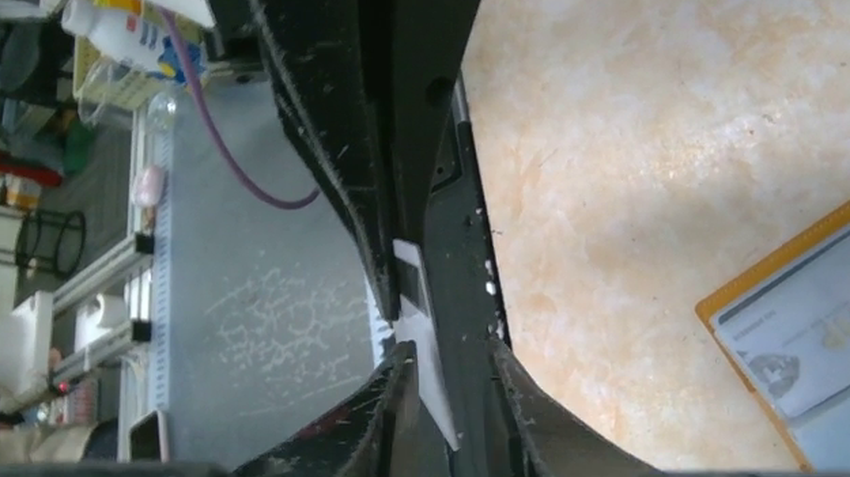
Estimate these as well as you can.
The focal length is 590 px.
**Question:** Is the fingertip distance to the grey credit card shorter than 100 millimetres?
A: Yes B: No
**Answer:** B

